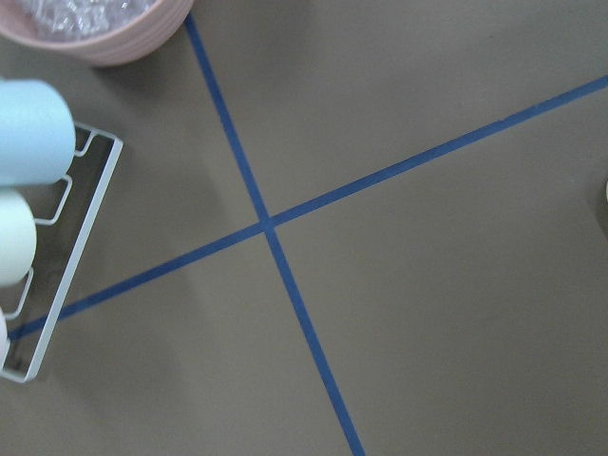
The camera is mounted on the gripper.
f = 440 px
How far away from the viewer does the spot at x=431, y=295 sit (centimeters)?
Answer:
Approximately 39.3 centimeters.
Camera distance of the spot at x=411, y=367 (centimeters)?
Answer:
It's roughly 38.8 centimeters from the lens.
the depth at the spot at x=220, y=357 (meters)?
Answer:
It's about 0.395 meters away.
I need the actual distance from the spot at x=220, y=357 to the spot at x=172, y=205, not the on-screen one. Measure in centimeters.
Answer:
14.5 centimeters or so.
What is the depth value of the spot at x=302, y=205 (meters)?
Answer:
It's about 0.404 meters away.
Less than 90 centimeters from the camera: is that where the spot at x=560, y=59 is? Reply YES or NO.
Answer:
YES
